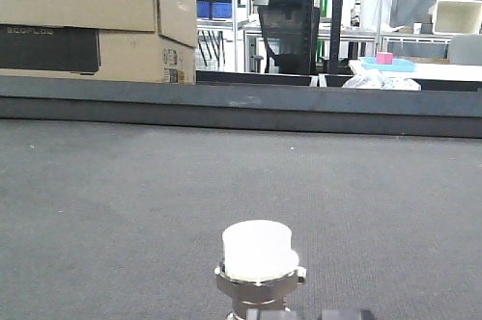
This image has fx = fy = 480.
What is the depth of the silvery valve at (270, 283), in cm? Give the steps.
Actual size ≈ 4.6 cm
Opposite edges: (220, 288), (304, 281)
Size in the image = √((304 − 220)² + (288 − 281)²) = 84 px
Depth = focal length × actual size / size in the image = 480 × 4.6 / 84 = 26.3 cm
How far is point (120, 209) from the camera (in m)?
0.540
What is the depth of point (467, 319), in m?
0.367
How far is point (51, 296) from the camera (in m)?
0.380
